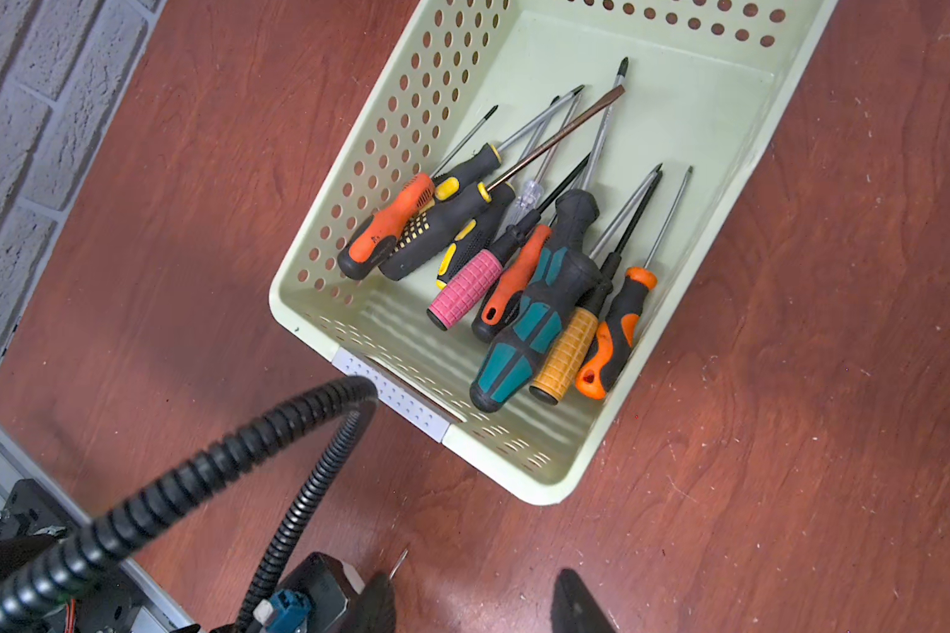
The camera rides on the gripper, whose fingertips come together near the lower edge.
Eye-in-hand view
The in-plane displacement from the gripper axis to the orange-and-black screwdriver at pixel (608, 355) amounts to 0.07 m right and 0.02 m down.
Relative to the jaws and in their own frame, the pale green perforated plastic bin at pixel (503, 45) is 0.01 m right, 0.14 m up and 0.34 m forward.
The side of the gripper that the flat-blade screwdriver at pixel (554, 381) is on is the right.
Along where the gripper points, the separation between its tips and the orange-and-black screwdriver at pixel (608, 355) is 0.16 m.
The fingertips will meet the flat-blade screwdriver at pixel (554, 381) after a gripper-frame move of 0.04 m right, 0.03 m down and 0.15 m forward.
